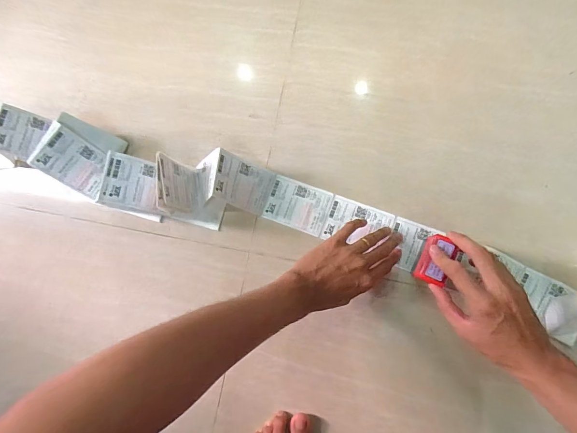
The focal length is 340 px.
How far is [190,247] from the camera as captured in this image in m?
0.583

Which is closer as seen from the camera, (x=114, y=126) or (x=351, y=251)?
(x=351, y=251)

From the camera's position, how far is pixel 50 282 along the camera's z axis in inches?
24.95

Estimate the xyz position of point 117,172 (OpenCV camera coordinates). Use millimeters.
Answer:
(-252, -65, 523)

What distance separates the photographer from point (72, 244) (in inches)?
24.42

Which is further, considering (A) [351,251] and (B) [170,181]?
(B) [170,181]

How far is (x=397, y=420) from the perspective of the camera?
1.661ft

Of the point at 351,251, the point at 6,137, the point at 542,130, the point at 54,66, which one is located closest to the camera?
the point at 351,251

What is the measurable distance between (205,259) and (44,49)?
0.503m

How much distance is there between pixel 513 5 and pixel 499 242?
391mm

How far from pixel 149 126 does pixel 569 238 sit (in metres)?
0.698

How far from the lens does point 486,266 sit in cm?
38.1

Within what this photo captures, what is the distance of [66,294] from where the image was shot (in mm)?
624

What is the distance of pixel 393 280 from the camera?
51.9 cm

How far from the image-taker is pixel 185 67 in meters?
0.622

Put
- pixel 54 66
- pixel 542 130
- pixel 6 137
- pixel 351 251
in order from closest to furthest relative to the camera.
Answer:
pixel 351 251 < pixel 542 130 < pixel 6 137 < pixel 54 66

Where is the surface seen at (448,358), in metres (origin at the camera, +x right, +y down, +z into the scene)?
(0.240, 0.212, 0.494)

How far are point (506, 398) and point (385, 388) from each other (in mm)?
172

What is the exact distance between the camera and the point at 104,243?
0.606m

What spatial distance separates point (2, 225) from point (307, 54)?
60.5 centimetres

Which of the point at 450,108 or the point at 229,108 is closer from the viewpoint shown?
the point at 450,108

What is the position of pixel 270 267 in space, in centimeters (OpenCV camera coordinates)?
(-2.7, 8.3, 55.2)

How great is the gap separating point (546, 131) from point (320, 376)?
517 millimetres
